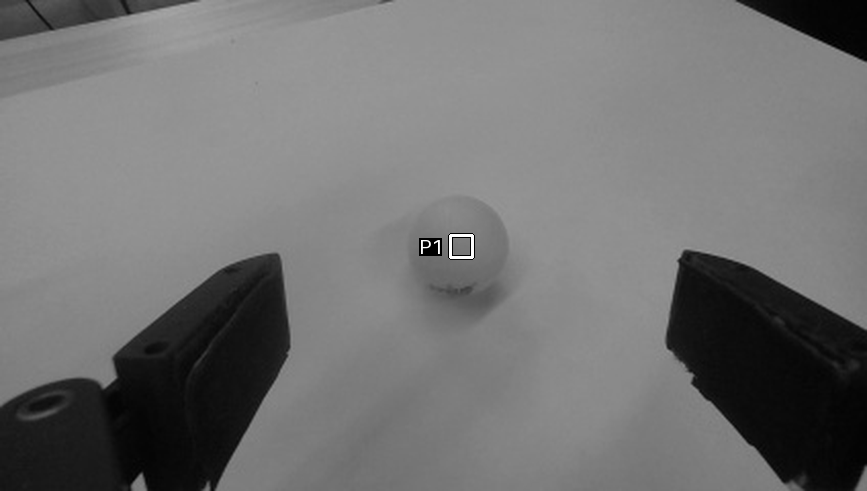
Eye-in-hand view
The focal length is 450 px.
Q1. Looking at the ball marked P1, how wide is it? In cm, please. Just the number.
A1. 3.7

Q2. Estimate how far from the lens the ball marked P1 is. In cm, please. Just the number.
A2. 16.2

